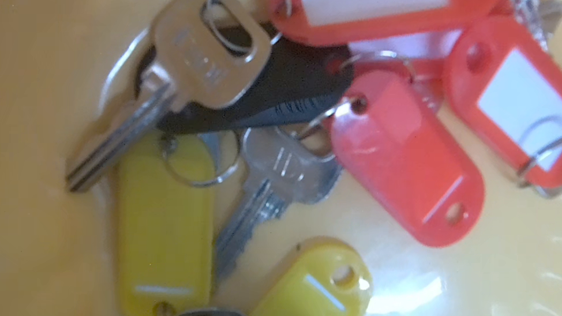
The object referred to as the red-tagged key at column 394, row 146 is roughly 44 mm long.
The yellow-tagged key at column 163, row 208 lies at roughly 91 mm from the camera.
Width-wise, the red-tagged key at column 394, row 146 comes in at 22 mm.
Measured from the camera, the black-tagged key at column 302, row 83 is 85 mm away.
